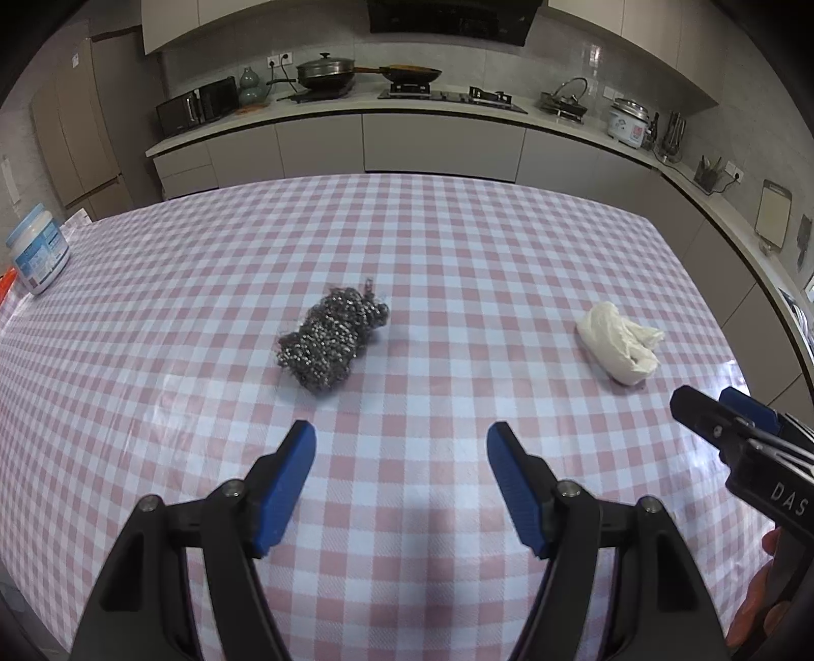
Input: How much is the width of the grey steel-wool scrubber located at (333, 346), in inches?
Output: Looks like 1.7 inches.
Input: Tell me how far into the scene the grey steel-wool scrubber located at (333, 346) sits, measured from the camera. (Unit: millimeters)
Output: Close to 184 millimeters.
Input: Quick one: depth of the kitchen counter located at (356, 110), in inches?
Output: Approximately 44.5 inches.
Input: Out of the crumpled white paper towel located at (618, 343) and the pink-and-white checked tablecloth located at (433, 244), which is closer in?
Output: The crumpled white paper towel is closer.
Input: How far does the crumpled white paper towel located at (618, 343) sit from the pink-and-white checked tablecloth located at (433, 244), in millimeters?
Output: Estimated: 195 millimeters.
